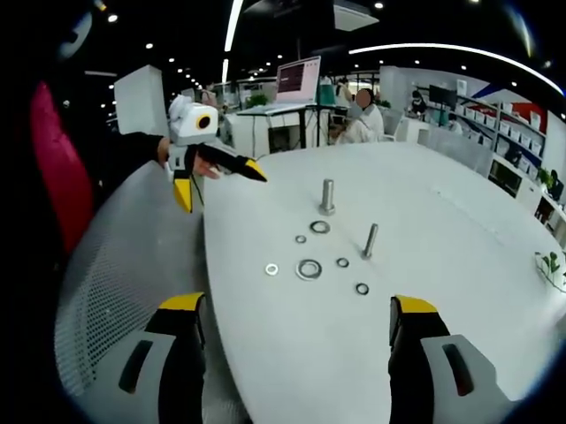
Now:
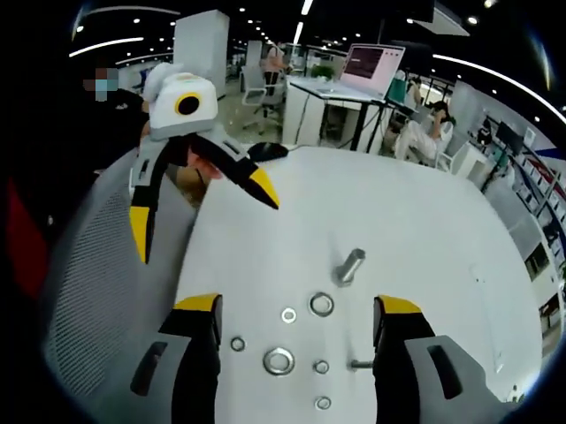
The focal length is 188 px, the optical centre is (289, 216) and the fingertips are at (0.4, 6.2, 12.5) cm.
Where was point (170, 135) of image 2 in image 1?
[189, 143]
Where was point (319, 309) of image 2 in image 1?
[320, 229]
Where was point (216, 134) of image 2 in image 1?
[217, 143]
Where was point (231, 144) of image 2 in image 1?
[228, 148]
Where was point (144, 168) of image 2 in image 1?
[177, 162]
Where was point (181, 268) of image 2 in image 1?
[205, 247]
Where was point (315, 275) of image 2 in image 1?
[306, 213]
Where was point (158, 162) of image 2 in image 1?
[185, 158]
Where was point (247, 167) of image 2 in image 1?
[242, 160]
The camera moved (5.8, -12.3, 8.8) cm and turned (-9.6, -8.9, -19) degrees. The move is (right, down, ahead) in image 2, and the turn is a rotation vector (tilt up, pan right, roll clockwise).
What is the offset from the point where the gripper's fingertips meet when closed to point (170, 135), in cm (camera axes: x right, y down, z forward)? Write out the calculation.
Match in image 1: (189, 143)
Lens distortion: too large to triangulate
Estimated depth: about 15.4 cm
Right of the camera: about -12.5 cm
Down from the camera: about -8.4 cm
From the fingertips = (right, down, depth) - fingertips = (-12.5, -8.4, 15.4) - (0.4, 6.2, 12.5) = (-12.9, -14.6, 2.9) cm
Is that point where the fingertips would close? no
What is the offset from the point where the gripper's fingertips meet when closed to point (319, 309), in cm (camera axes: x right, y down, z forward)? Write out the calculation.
Match in image 1: (320, 229)
Lens distortion: too large to triangulate
Estimated depth: about 21.6 cm
Right of the camera: about 3.7 cm
Down from the camera: about 11.9 cm
From the fingertips = (right, down, depth) - fingertips = (3.7, 11.9, 21.6) - (0.4, 6.2, 12.5) = (3.3, 5.7, 9.1) cm
Is that point where the fingertips would close? no
